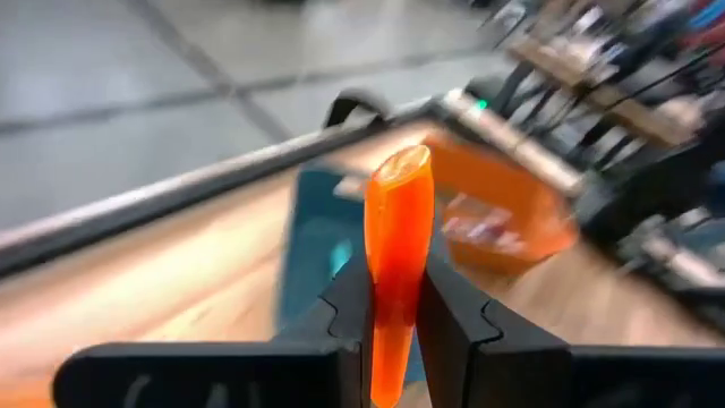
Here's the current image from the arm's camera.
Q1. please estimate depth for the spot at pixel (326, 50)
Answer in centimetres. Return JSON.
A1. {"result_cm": 309.0}

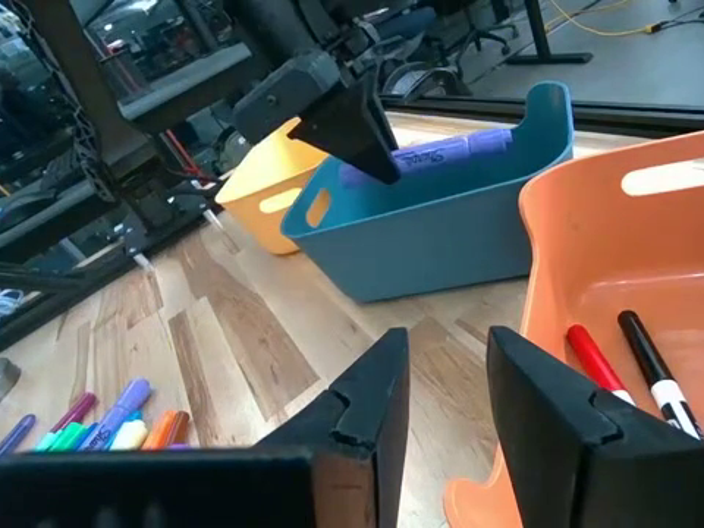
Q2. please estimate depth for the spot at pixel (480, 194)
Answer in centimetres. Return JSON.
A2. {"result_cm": 25.7}

